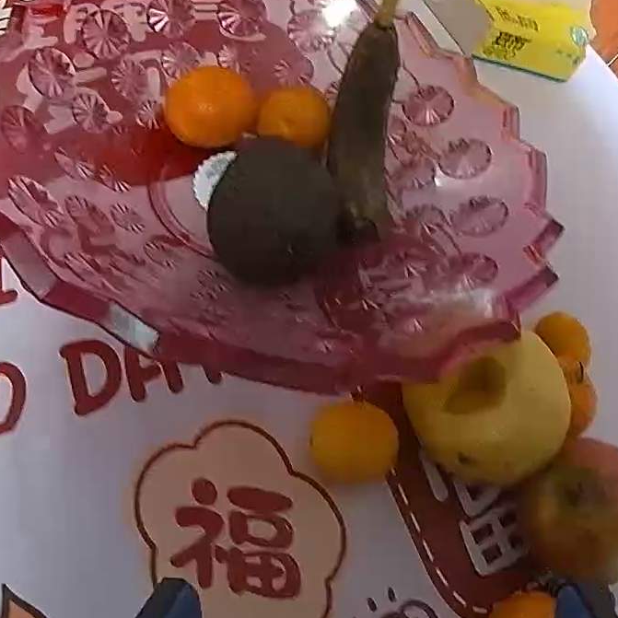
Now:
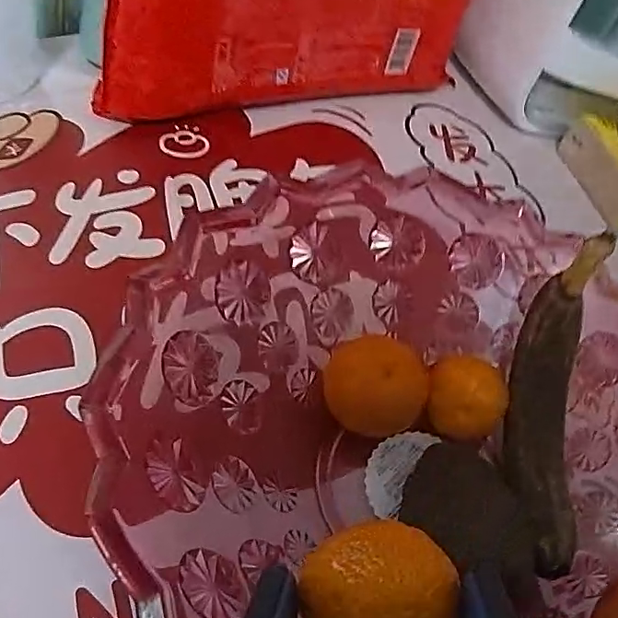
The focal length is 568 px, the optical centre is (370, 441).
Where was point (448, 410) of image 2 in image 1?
[272, 121]
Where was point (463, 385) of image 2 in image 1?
[288, 102]
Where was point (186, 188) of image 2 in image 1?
hidden
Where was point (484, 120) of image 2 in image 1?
out of view
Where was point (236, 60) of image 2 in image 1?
out of view
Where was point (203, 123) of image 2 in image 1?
out of view
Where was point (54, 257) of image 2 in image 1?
out of view
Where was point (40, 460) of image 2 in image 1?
out of view
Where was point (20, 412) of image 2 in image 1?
out of view
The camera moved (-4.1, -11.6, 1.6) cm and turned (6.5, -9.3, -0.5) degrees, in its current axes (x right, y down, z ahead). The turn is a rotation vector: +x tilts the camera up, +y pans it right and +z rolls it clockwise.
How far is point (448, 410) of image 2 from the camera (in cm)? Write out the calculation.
In image 1: (272, 121)
Lens distortion: too large to triangulate
Estimated depth ≈ 25.4 cm
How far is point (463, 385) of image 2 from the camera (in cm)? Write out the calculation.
In image 1: (288, 102)
Lens distortion: too large to triangulate
Estimated depth ≈ 25.2 cm
